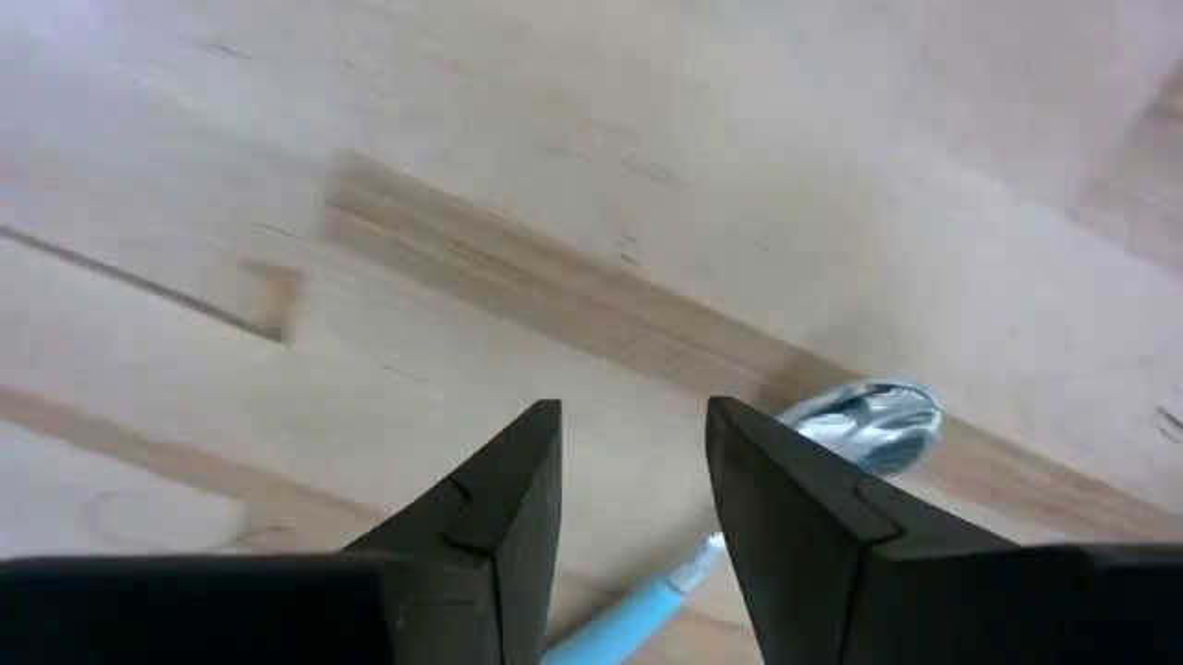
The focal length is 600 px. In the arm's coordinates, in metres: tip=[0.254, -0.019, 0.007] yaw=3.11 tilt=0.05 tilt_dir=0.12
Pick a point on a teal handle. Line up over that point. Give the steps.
Teal handle: pixel (621, 628)
Going straight down, the gripper lands at: (642, 369)
Error right in the image ≈ -0.003 m
Error up in the image ≈ -0.069 m
Image right, in the arm's axes = (cos(yaw), sin(yaw)) = (cos(3.11), sin(3.11)) = (-1.000, 0.032)
Image up, in the arm's axes = (-sin(yaw), cos(yaw)) = (-0.032, -1.000)
Move = error right × image right + error up × image up = -0.003 × (-1.000, 0.032) + (-0.069) × (-0.032, -1.000) = (0.005, 0.069) m
Goal = tip + move = (0.254, -0.019) + (0.005, 0.069) = (0.259, 0.050) m
Length of the move = √(0.005² + 0.069²) = 0.069 m
Lined up to begin with (within 0.02 m)? 0.069 ≥ 0.02, so no
